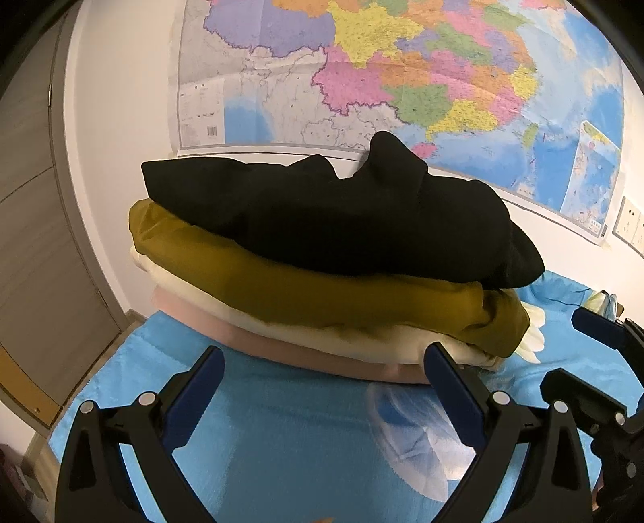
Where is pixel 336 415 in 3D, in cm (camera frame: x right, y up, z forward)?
(1.0, -11.1, 17.0)

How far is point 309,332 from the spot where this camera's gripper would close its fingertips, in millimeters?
43

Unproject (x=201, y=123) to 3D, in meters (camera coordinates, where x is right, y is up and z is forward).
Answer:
(-0.244, 0.296, 0.381)

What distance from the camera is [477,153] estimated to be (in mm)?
289

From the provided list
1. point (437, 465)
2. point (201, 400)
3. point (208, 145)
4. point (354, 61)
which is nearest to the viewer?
point (201, 400)

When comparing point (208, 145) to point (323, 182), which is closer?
point (323, 182)

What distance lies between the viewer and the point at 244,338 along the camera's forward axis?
0.20 metres

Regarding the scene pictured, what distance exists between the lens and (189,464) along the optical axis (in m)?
0.12

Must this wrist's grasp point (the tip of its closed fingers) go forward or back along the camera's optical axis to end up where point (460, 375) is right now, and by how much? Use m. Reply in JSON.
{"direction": "back", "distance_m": 0.063}

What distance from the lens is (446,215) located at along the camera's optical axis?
0.525 feet

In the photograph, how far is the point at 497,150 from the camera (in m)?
0.28

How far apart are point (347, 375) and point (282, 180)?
0.16 meters

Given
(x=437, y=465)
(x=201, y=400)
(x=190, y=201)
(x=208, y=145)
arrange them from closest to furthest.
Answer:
(x=201, y=400), (x=437, y=465), (x=190, y=201), (x=208, y=145)

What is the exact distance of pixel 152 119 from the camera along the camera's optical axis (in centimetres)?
39.5

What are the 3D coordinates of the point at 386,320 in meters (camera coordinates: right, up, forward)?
(0.042, -0.032, 0.160)

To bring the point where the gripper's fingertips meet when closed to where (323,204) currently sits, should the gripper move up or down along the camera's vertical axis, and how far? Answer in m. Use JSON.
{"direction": "up", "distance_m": 0.078}

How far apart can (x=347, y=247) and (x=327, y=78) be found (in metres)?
0.32

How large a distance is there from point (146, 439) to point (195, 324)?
0.605 ft

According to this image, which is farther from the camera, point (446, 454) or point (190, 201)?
point (190, 201)

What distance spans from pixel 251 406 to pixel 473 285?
19.6cm

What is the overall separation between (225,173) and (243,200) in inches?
2.30

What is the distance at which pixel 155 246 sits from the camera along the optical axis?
7.74 inches

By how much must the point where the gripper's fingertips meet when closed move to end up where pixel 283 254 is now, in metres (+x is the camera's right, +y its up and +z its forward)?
(-0.027, 0.047, 0.037)

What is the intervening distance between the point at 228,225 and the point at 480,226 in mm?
189

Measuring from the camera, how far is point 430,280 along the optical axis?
0.536 feet

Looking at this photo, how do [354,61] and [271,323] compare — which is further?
[354,61]

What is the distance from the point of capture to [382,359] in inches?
6.63
